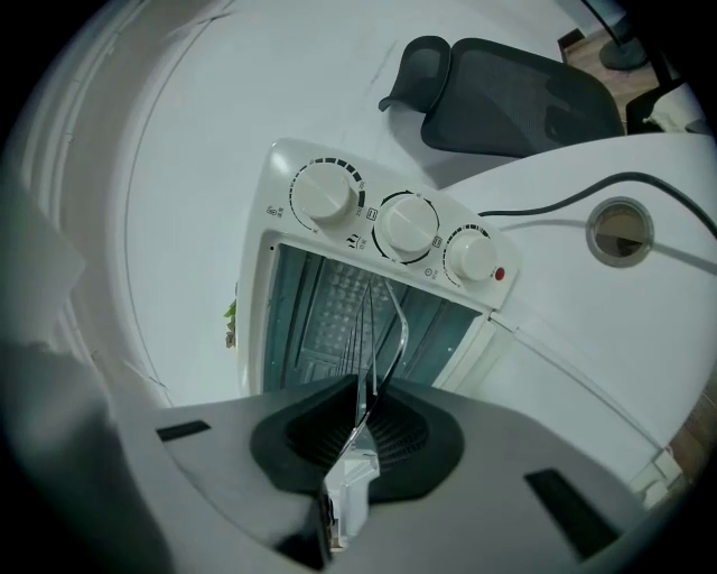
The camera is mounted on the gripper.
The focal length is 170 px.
Along the camera's viewing axis, the white toaster oven located at (392, 228) is 10.7 cm out.
The spot at (286, 406) lies at roughly 6.1 cm from the camera.
From the lens, the spot at (482, 335) is about 15.8 cm away.
The range from the camera to the spot at (454, 320) is 21.1 cm.
